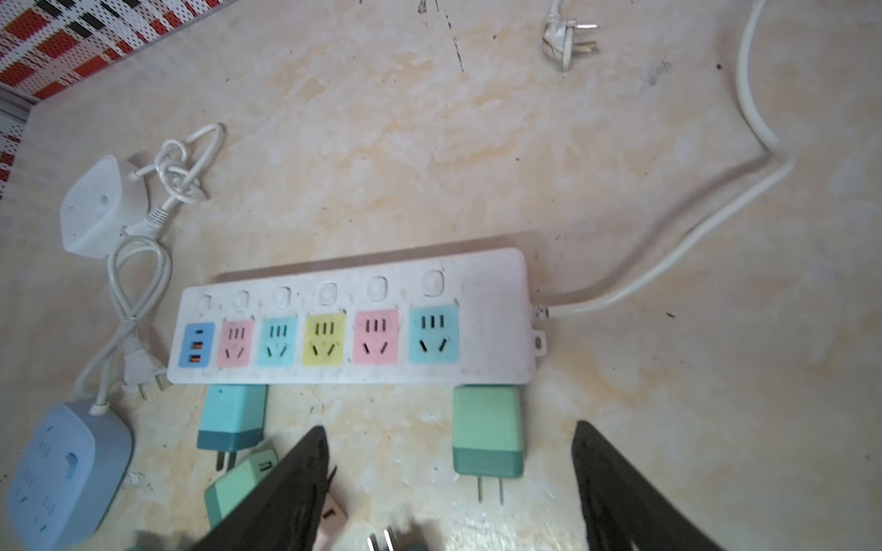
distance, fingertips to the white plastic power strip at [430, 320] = 11.2 cm
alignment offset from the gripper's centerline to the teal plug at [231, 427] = 16.3 cm to the left; 11.5 cm down
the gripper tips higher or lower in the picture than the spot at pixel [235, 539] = higher
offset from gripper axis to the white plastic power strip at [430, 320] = 1.1 cm to the left; 3.1 cm down
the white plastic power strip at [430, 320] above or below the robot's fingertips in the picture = above
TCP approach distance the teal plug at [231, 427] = 9.5 cm
